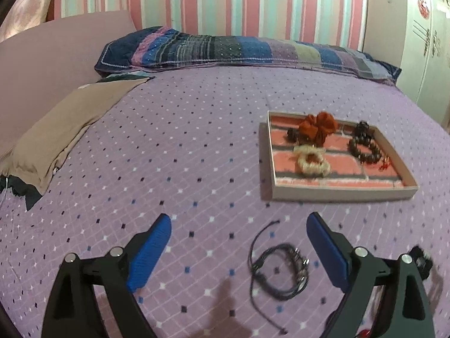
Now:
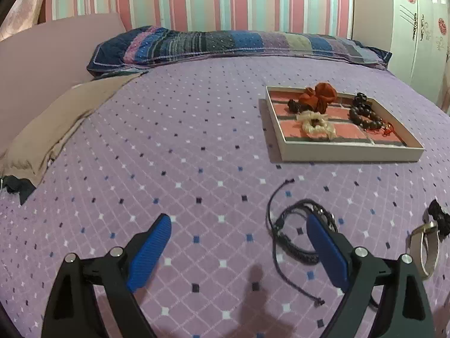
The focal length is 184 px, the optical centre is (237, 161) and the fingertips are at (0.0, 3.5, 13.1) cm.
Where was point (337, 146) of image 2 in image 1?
[328, 187]
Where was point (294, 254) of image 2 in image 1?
[268, 290]
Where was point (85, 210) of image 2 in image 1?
[91, 229]
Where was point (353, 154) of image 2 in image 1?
[343, 194]
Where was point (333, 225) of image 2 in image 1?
[307, 269]
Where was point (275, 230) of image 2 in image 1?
[254, 269]
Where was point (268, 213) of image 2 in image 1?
[250, 252]
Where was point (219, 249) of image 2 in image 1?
[206, 280]
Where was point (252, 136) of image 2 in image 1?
[247, 169]
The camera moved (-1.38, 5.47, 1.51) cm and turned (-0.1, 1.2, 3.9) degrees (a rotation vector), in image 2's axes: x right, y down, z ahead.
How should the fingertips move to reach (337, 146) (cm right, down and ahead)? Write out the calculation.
In image 1: (328, 187)
Lens distortion: too large to triangulate
Depth by eye ≈ 23.9 cm
Right of the camera ≈ 14.6 cm
Down from the camera ≈ -2.3 cm
From the fingertips = (right, down, depth) - fingertips = (14.6, -2.3, 23.9) - (0.0, 3.5, 13.1) = (14.6, -5.8, 10.8) cm
Would the fingertips close on that exact spot? no
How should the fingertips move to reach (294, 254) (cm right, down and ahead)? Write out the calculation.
In image 1: (268, 290)
Lens distortion: too large to triangulate
Depth by eye ≈ 15.8 cm
Right of the camera ≈ 5.6 cm
Down from the camera ≈ 9.0 cm
From the fingertips = (right, down, depth) - fingertips = (5.6, 9.0, 15.8) - (0.0, 3.5, 13.1) = (5.6, 5.5, 2.7) cm
Would the fingertips close on that exact spot? no
